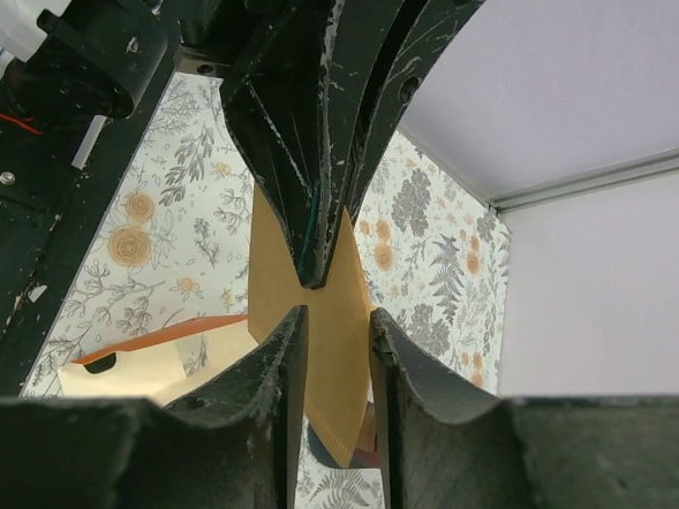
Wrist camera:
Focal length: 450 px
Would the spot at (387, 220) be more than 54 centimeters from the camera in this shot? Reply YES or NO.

YES

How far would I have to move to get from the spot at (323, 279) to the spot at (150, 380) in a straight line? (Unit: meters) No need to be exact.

0.32 meters

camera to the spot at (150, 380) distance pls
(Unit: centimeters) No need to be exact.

42 centimeters

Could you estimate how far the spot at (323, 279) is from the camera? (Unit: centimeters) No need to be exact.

18 centimeters

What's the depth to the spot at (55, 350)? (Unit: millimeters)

378 millimeters

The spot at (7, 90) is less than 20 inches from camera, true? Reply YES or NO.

YES

